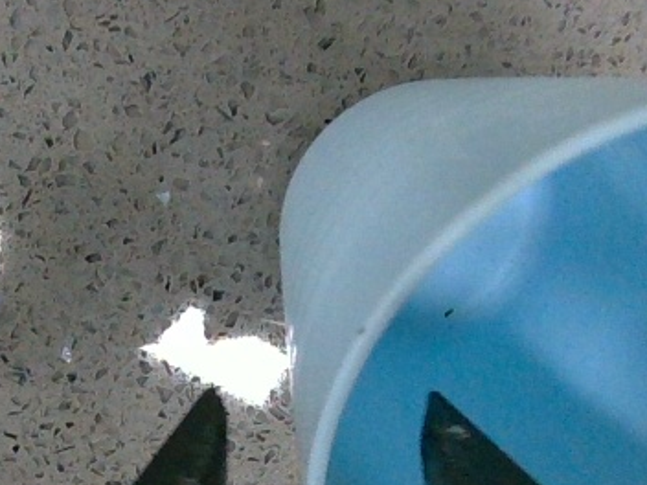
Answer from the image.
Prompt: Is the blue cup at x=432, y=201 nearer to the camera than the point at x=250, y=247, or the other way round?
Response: The blue cup at x=432, y=201

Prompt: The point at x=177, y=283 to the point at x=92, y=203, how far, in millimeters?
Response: Roughly 23 mm

